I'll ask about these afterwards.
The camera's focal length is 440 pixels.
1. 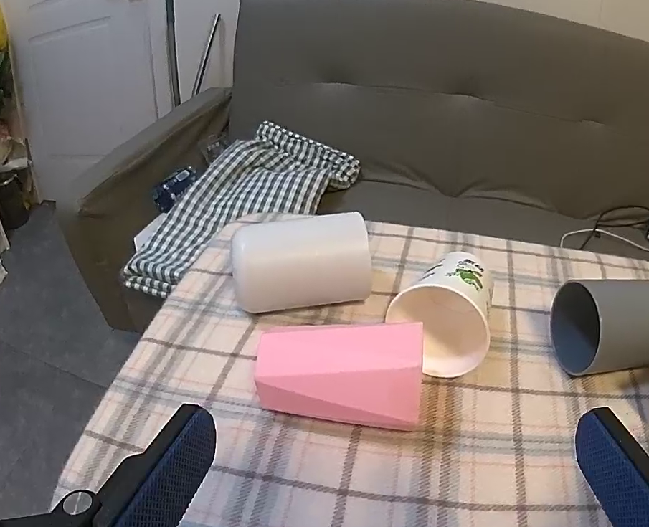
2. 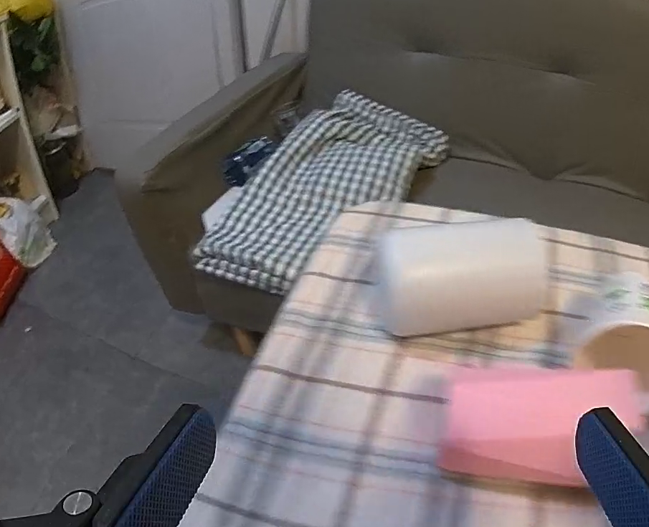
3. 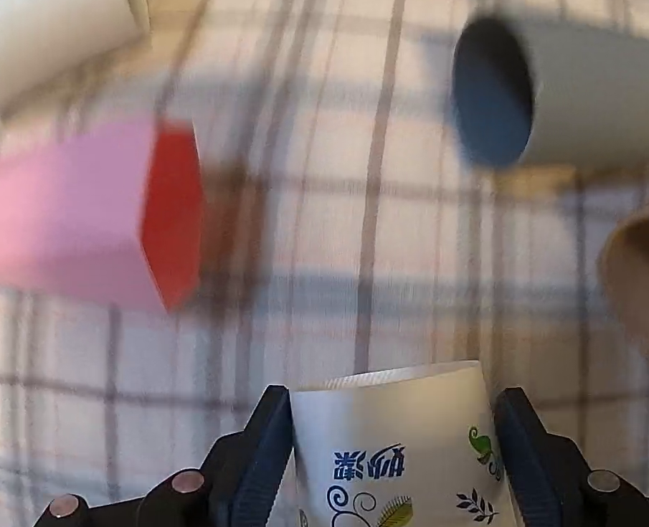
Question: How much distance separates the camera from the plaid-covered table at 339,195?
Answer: It's 18.9 cm away.

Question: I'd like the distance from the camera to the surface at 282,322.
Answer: Roughly 17.7 cm from the viewpoint.

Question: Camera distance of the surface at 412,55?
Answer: Maybe 20.6 cm.

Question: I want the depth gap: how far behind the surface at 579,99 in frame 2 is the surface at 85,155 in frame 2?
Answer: It's 93.9 cm deeper.

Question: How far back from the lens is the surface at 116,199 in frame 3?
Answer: Roughly 12.4 cm from the viewpoint.

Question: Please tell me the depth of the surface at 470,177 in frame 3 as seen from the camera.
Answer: It's 19.4 cm away.

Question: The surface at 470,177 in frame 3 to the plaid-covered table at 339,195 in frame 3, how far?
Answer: That's roughly 6.2 cm.

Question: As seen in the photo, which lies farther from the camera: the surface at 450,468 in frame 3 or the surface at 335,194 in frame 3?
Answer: Farther: the surface at 335,194 in frame 3

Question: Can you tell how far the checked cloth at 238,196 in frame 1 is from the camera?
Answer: 83.6 cm from the camera.

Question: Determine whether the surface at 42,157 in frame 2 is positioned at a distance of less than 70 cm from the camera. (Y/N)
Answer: N.

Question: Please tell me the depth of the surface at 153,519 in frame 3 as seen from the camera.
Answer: The depth is 6.6 cm.

